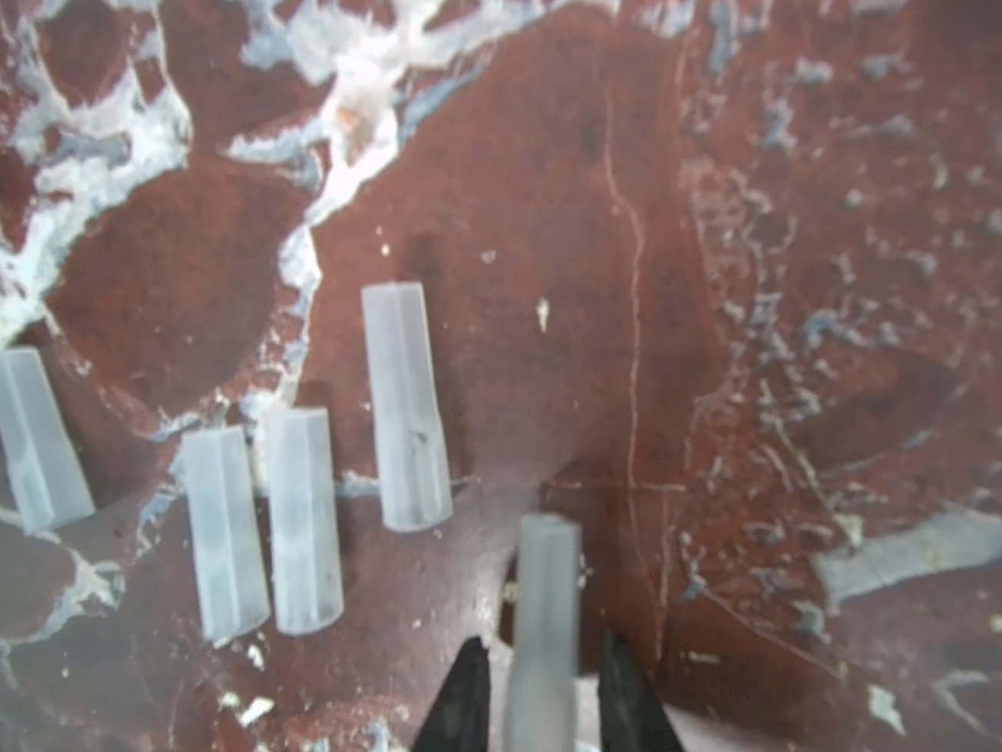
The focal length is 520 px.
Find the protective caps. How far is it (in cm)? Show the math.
Pixel: (301, 519)
Edges: (270, 523), (336, 519)
Apparent size = sqrt((336 - 270)^2 + (523 - 519)^2) = 66 px
Real size ≈ 1.3 cm
Distance from the camera = focal length * real size / apparent size = 520 * 1.3 / 66 = 10.2 cm
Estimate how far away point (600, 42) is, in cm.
8.2
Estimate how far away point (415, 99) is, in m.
0.091
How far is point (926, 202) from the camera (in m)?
0.073
